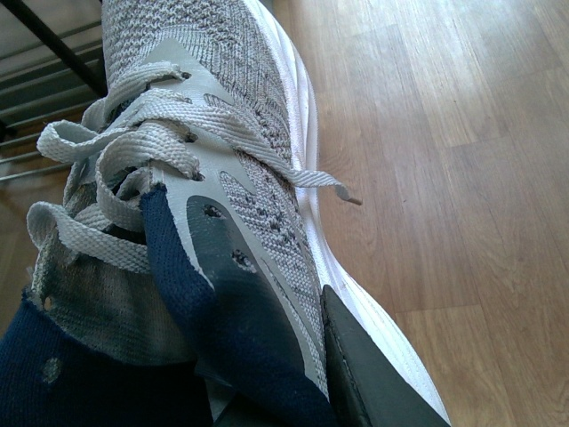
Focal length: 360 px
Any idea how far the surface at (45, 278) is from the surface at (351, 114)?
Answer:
around 63.2 cm
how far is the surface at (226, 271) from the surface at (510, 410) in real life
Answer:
around 50.1 cm
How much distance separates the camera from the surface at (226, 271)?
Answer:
around 6.1 cm
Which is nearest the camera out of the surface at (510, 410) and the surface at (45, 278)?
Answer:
the surface at (45, 278)
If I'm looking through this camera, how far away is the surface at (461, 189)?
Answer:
around 53.7 cm
